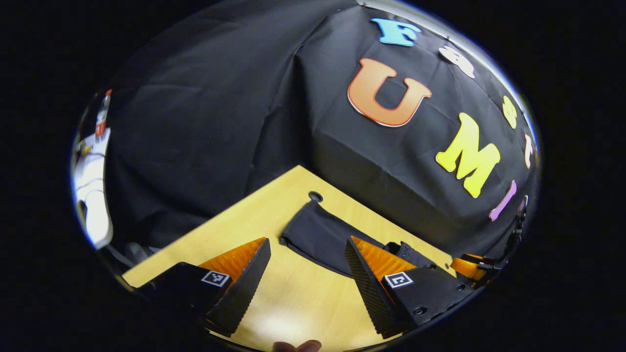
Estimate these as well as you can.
quick q: point [416, 271] farther from cam than point [310, 108]? Answer in JSON.
=> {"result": false}
Depth of point [383, 140] from the viewer? Use centimeters. Answer in JSON.
=> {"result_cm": 53.2}
please estimate depth for point [237, 125]
Use centimeters. Answer in JSON.
=> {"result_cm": 54.8}
From this vantage point, how far off is point [375, 205]? Use centimeters. Answer in JSON.
=> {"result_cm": 63.1}
